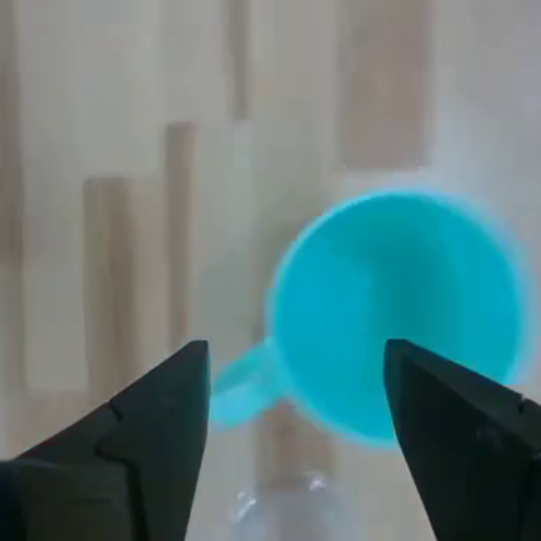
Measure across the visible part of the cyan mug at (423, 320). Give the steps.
Physical size ≈ 8.5 cm
Opposite edges: (269, 303), (526, 332)
Size in pixels = √((526 − 269)² + (332 − 303)²) = 259 px
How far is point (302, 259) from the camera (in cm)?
16.9
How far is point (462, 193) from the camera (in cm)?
24.7
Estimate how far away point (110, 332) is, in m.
0.258
